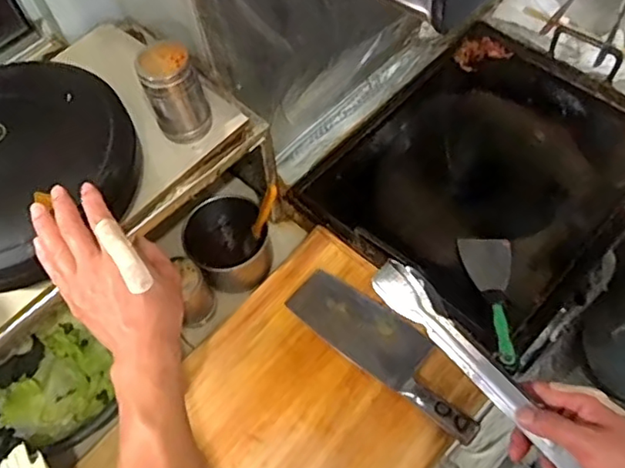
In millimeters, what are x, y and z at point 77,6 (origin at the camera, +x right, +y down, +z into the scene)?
(-331, -321, 832)

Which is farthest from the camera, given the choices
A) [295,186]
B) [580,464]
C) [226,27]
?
[295,186]

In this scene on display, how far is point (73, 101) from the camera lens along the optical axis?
2.125 feet

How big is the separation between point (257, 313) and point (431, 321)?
353 mm

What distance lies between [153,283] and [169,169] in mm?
254

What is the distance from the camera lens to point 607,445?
493 mm

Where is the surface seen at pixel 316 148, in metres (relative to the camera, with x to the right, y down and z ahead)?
(0.007, -0.154, 1.057)

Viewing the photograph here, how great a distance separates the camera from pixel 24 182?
61.8cm

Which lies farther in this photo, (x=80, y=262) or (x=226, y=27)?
(x=226, y=27)

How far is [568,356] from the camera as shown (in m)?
1.658

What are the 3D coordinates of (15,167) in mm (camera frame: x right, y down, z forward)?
(-315, -71, 626)

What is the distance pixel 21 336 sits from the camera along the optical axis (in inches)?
34.93

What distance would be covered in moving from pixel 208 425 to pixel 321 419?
0.498ft

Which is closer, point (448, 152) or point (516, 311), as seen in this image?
point (516, 311)

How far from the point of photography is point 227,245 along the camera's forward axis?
36.61 inches

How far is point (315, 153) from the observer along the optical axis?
3.467 feet

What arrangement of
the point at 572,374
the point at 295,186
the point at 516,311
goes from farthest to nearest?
the point at 572,374 > the point at 295,186 > the point at 516,311

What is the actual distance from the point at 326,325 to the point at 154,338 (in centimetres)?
37.6

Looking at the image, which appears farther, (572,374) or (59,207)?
(572,374)

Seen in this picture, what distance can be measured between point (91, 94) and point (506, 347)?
595mm

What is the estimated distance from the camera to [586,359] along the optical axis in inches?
64.21

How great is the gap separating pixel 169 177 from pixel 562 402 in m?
0.507

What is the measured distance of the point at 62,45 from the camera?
886mm
